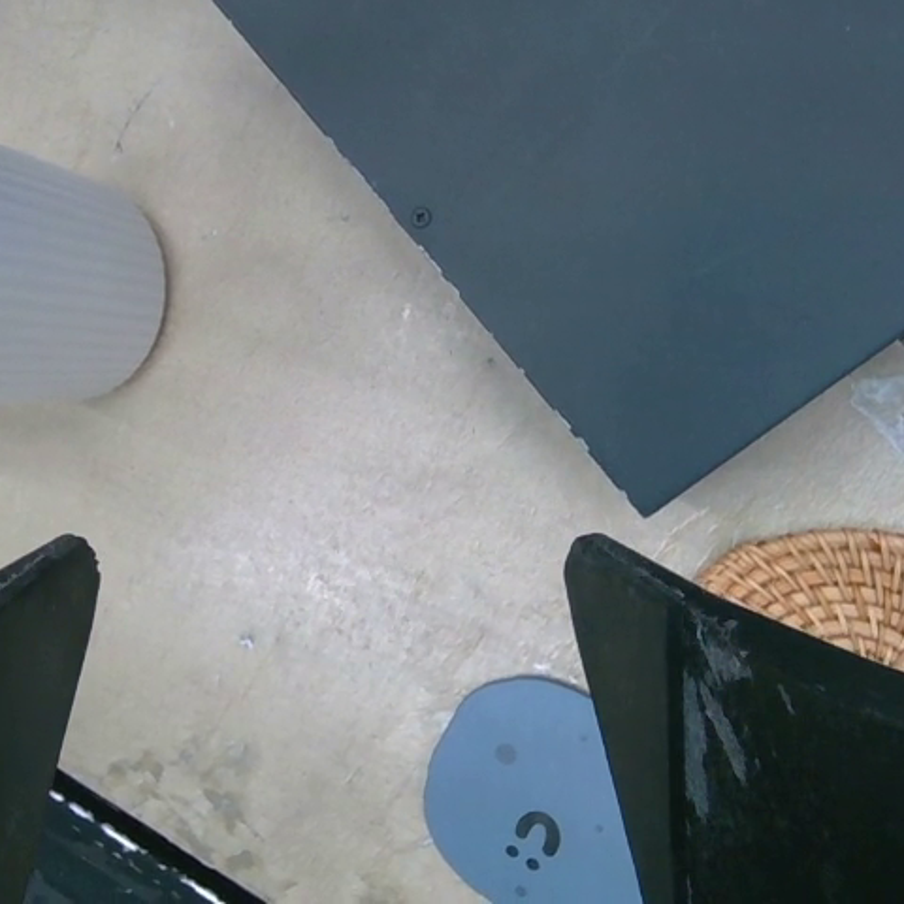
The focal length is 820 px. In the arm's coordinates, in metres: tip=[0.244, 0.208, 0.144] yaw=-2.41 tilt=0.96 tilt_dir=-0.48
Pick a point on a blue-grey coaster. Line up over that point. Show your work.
Blue-grey coaster: at (520, 801)
Where the gripper would land: (513, 505)
Error right in the image ≈ 0.002 m
Error up in the image ≈ -0.098 m
Image right, in the arm's axes = (cos(yaw), sin(yaw)) = (cos(-2.41), sin(-2.41)) = (-0.744, -0.668)
Image up, in the arm's axes = (-sin(yaw), cos(yaw)) = (0.668, -0.744)
Move = error right × image right + error up × image up = 0.002 × (-0.744, -0.668) + (-0.098) × (0.668, -0.744) = (-0.067, 0.072) m
Target = tip + move = (0.244, 0.208) + (-0.067, 0.072) = (0.177, 0.280) m
Distance to move = √((-0.067)² + 0.072²) = 0.098 m
Lined up already (within 0.02 m)? 0.098 ≥ 0.02, so no
